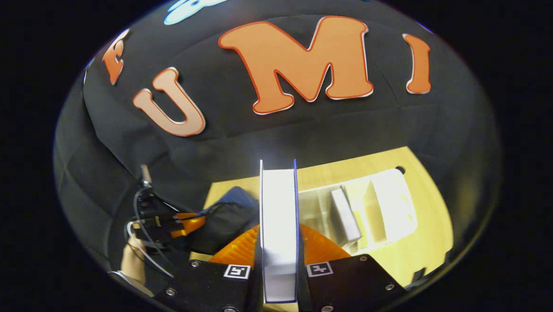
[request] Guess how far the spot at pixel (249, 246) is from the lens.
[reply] 9.8 cm or so.
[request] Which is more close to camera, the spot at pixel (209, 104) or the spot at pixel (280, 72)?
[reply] The spot at pixel (280, 72).
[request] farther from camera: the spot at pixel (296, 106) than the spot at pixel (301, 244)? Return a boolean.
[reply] True
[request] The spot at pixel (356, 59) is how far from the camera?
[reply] Depth: 28.0 cm.
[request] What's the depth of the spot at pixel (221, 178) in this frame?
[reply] Approximately 77.6 cm.
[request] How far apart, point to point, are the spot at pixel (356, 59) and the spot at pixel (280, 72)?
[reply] Estimated: 21.4 cm.
